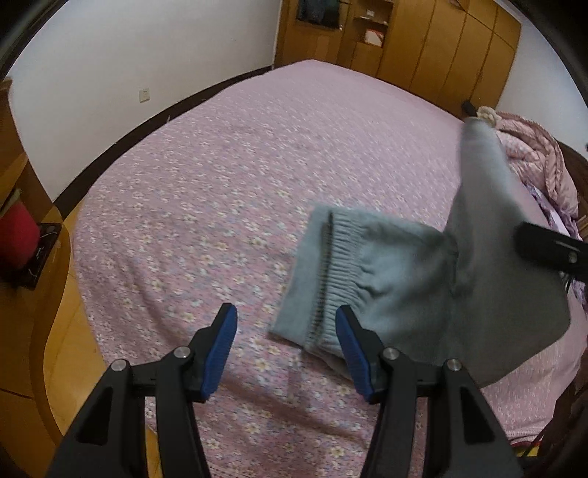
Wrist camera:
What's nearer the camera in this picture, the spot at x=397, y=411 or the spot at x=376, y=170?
The spot at x=397, y=411
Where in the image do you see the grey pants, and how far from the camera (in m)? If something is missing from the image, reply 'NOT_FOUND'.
x=423, y=279, 0.205 m
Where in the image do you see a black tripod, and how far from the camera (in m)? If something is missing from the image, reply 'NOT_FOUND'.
NOT_FOUND
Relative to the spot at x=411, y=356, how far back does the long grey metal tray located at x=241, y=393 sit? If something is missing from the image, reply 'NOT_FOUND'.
NOT_FOUND
